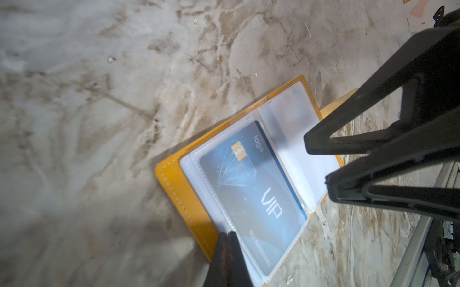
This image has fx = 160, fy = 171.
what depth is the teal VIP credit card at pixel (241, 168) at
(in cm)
I'd say 10.7 centimetres.
